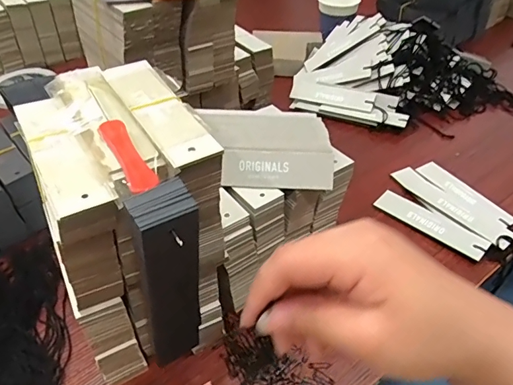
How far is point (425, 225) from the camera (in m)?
0.488
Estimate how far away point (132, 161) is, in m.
0.244
